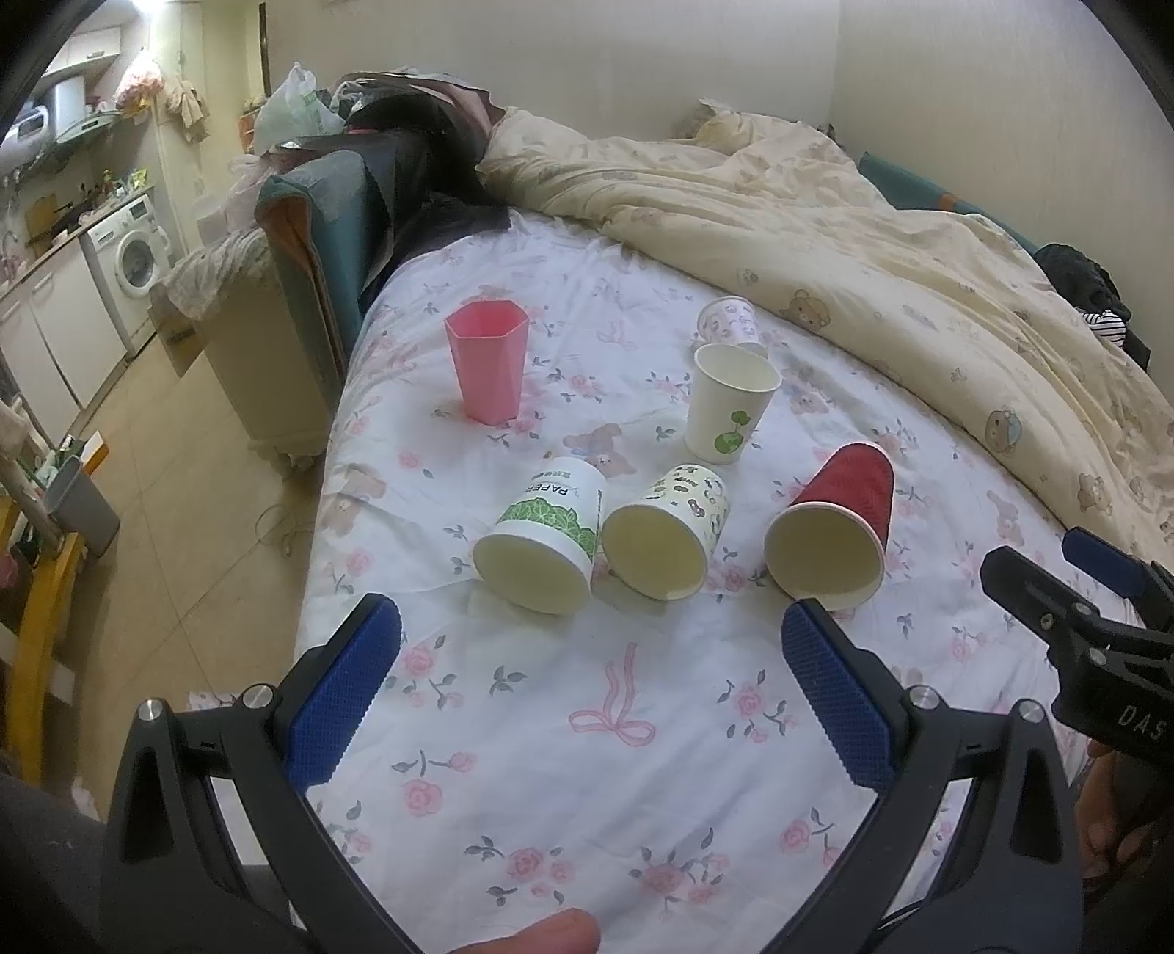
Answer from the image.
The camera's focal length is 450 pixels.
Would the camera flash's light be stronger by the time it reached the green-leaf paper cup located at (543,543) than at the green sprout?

yes

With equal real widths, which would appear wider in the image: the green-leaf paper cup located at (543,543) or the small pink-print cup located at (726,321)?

the green-leaf paper cup

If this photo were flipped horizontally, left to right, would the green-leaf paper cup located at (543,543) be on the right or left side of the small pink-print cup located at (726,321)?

right

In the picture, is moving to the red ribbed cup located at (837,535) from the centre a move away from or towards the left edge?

away from

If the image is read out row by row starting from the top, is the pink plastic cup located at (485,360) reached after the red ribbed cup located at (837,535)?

no

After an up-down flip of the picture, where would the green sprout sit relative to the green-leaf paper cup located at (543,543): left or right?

right

